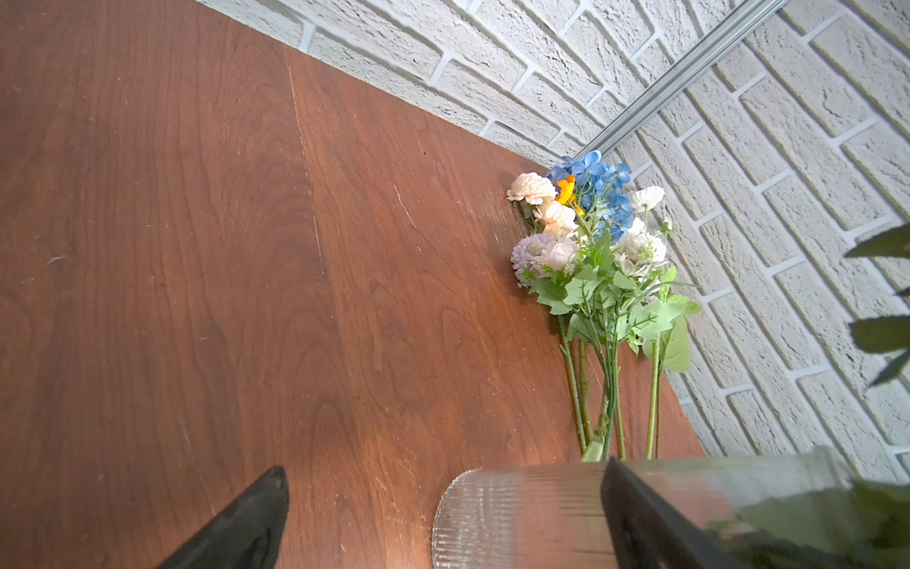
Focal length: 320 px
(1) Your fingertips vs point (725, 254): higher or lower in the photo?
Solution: In the photo, the fingertips appear lower than point (725, 254).
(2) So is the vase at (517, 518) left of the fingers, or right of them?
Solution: The vase at (517, 518) is positioned to the gripper's right.
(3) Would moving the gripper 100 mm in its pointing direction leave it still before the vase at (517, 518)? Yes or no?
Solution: No
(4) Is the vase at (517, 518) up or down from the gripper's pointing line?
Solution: For pointing at the vase at (517, 518), the required vertical shift in the gripper frame is down.
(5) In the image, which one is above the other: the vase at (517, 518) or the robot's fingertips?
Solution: The robot's fingertips appear above the vase at (517, 518) in the image.
